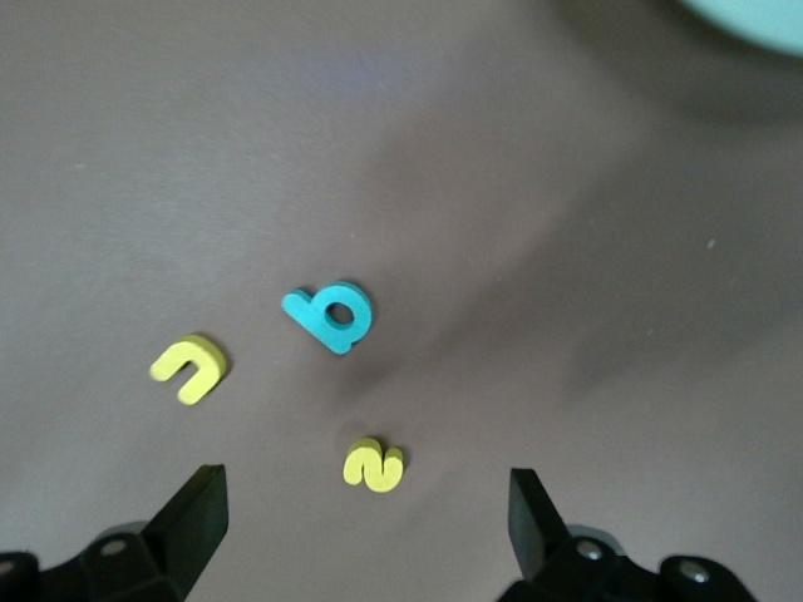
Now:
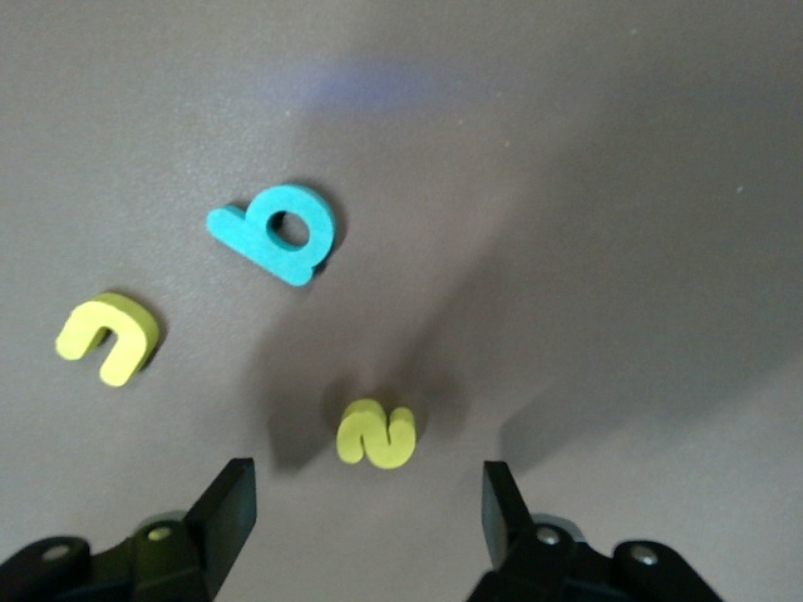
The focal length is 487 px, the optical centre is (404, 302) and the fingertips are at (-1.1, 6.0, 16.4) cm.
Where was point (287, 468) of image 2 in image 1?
[303, 483]
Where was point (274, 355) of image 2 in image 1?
[309, 397]
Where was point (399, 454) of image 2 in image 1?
[389, 482]
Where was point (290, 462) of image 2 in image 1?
[306, 478]
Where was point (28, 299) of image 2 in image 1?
[136, 332]
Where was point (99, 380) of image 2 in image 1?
[177, 398]
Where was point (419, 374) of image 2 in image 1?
[412, 425]
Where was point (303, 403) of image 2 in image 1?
[323, 434]
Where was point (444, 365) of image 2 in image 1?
[431, 421]
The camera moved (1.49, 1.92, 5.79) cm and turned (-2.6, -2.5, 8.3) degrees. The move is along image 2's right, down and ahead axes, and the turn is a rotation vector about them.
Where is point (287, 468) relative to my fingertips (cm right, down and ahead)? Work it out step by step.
In image 1: (303, 483)
Lens distortion: small
Corrected for the turn = (303, 483) rotated by (2.6, 2.5, -8.3) degrees = (351, 468)
Shift in x = 351 - 287 = 64 px
Pixels from centre = 351 - 404 = -53 px
Depth = (focal length × move right - pixels from centre × move ahead) / shift = (487 × 1.49 - (-53) × 5.79) / 64 = (725.63 - (-306.87)) / 64 = 1032.5 / 64 = 16.1 cm
Right of the camera = (x - centre x) × depth / focal length = (287 - 404) × 16.1 / 487 = -3.9 cm
Down from the camera = (y - centre y) × depth / focal length = (468 - 302) × 16.1 / 487 = 5.5 cm
Offset = (right, down, depth) - fingertips = (-3.9, 5.5, 16.1) - (-1.1, 6.0, 16.4) = (-2.8, -0.5, -0.3) cm
Would the fingertips close on that exact spot? maybe
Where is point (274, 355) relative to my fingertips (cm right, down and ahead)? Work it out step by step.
In image 1: (309, 397)
Lens distortion: small
Corrected for the turn = (309, 397) rotated by (2.6, 2.5, -8.3) degrees = (344, 385)
Shift in x = 344 - 274 = 70 px
Pixels from centre = 344 - 404 = -60 px
Depth = (focal length × move right - pixels from centre × move ahead) / shift = (487 × 1.49 - (-60) × 5.79) / 70 = (725.63 - (-347.4)) / 70 = 1073.03 / 70 = 15.3 cm
Right of the camera = (x - centre x) × depth / focal length = (274 - 404) × 15.3 / 487 = -4.1 cm
Down from the camera = (y - centre y) × depth / focal length = (355 - 302) × 15.3 / 487 = 1.7 cm
Offset = (right, down, depth) - fingertips = (-4.1, 1.7, 15.3) - (-1.1, 6.0, 16.4) = (-3.0, -4.3, -1.1) cm
Would the fingertips close on that exact spot? no
